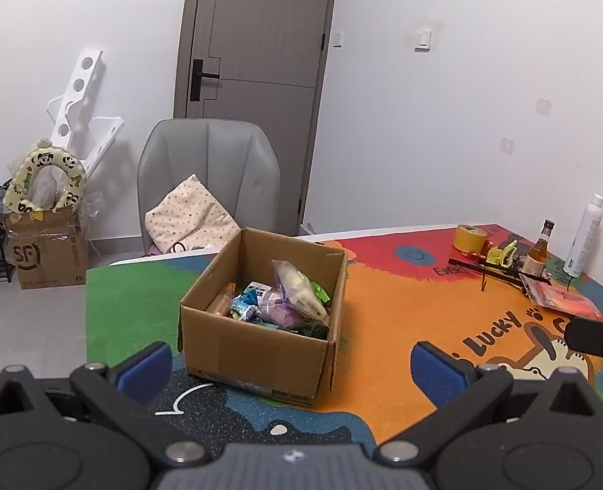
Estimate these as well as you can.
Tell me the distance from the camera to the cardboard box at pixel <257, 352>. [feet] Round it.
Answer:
1 foot
